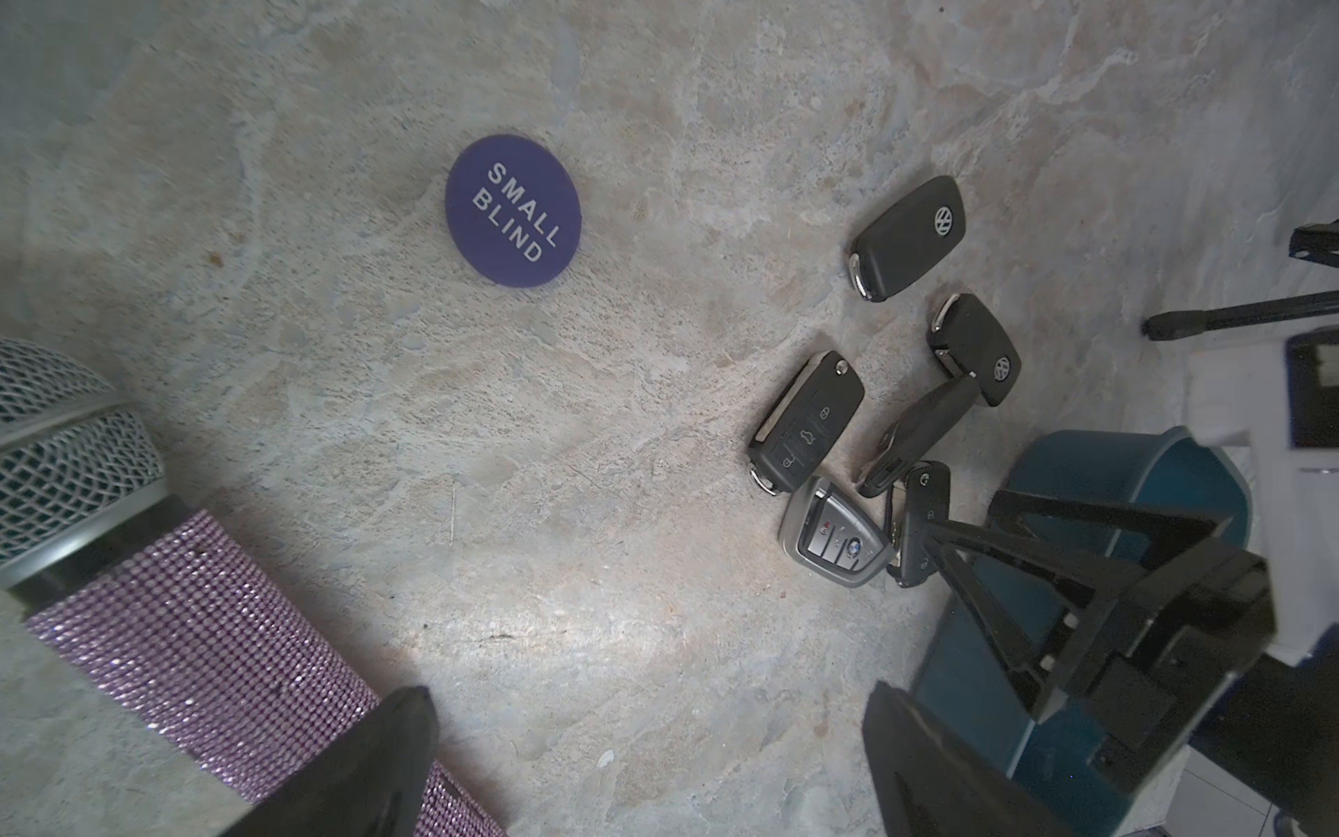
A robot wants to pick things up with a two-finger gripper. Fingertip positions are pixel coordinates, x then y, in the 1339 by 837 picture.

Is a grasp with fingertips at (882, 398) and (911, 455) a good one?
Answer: Yes

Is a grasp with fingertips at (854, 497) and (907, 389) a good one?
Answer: No

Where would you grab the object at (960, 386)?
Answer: [[877, 373], [924, 468]]

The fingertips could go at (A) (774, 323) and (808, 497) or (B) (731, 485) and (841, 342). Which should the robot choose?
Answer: B

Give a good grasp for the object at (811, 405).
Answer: [[727, 480], [862, 370]]

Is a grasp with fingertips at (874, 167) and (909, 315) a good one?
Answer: Yes

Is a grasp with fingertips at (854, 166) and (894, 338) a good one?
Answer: Yes

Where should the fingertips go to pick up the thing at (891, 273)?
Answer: [[878, 182], [912, 298]]

